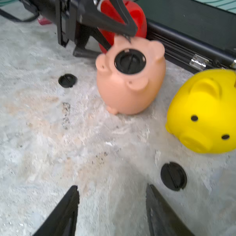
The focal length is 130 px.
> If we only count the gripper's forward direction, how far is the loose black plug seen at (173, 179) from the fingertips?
0.073 m
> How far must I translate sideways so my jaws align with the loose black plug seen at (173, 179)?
0.093 m right
